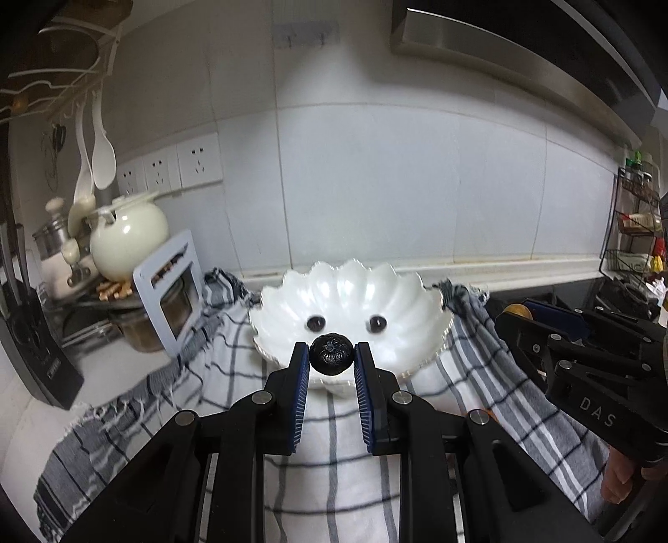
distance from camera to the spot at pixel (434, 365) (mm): 330
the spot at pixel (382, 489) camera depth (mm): 191
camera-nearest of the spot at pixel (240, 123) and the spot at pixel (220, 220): spot at pixel (240, 123)
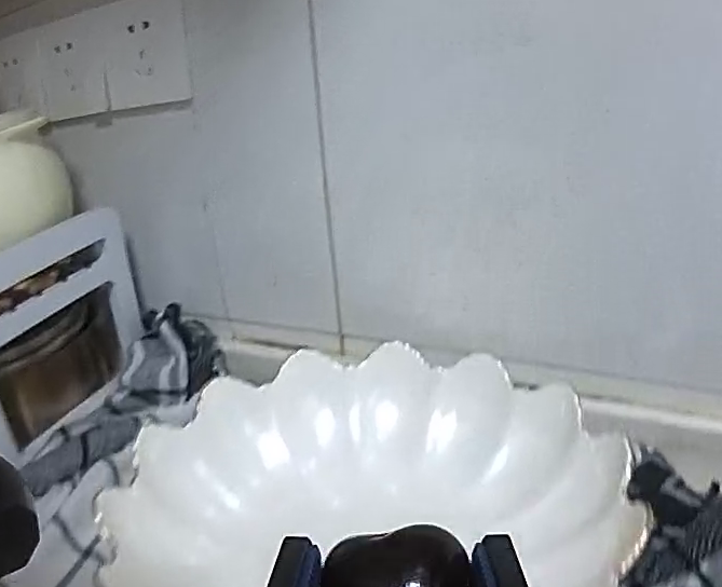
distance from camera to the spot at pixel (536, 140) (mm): 382
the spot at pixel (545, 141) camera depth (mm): 380
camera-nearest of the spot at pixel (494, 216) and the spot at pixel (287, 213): spot at pixel (494, 216)
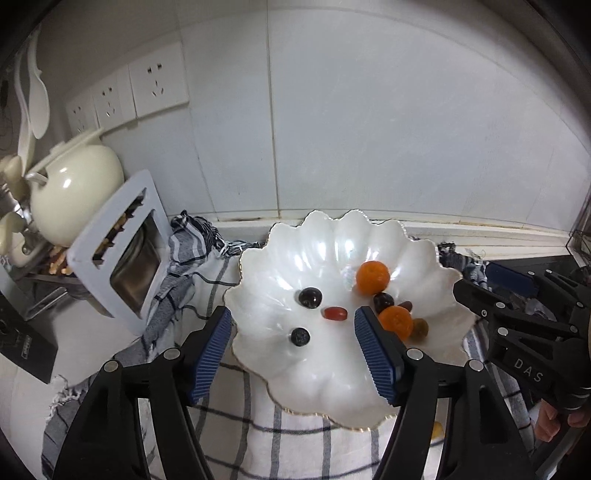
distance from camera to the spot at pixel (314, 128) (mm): 261
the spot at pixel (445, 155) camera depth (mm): 266
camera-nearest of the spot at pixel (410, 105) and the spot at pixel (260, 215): spot at pixel (410, 105)
